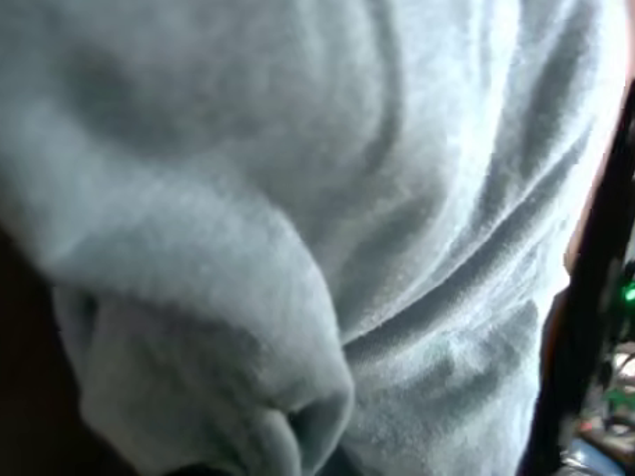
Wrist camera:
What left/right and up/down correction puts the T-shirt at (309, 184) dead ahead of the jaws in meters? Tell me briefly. Correction is 0.01m to the right and 0.04m up.
